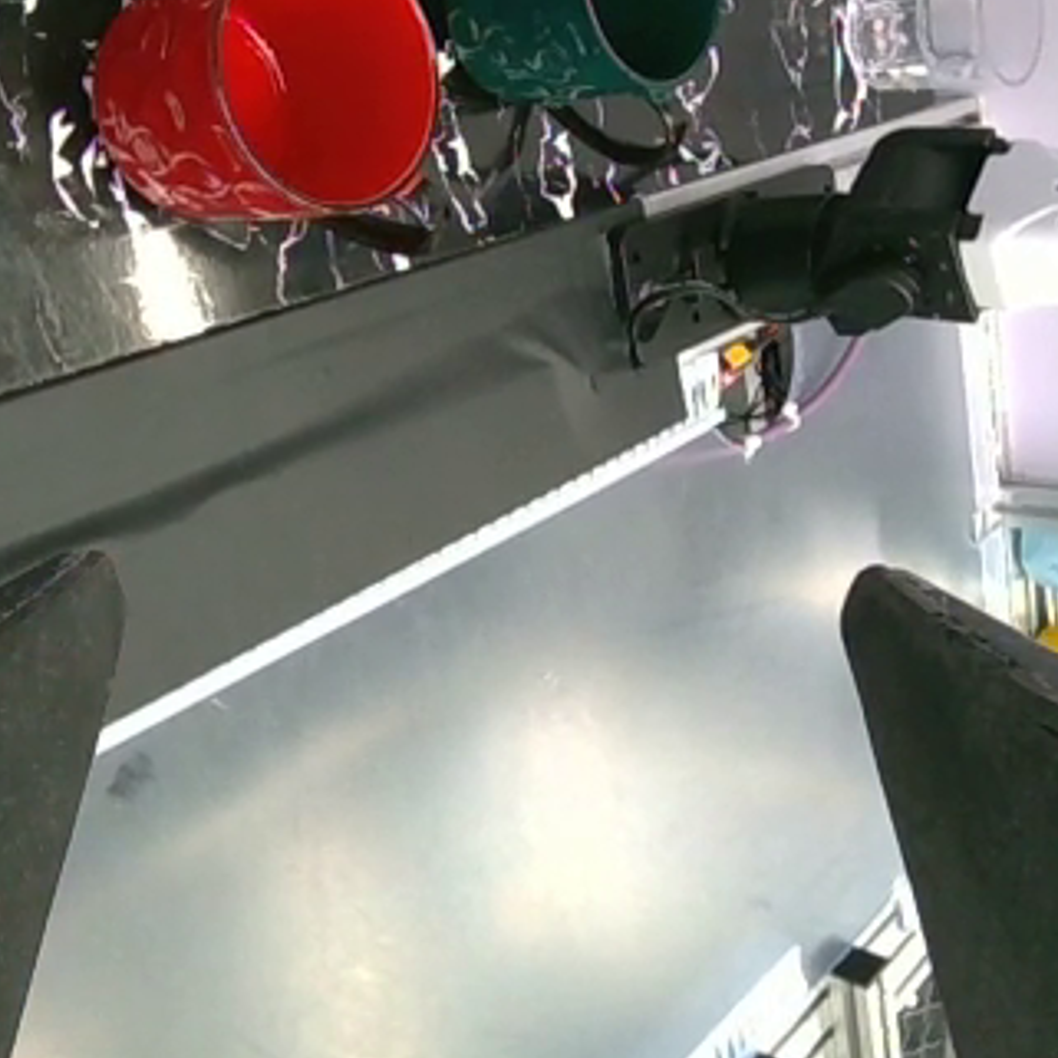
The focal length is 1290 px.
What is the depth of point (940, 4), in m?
0.74
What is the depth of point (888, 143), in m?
0.61
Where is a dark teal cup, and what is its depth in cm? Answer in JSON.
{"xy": [555, 24], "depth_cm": 50.4}
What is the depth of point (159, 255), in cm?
45.8
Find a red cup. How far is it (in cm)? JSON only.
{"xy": [265, 90], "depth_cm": 47.3}
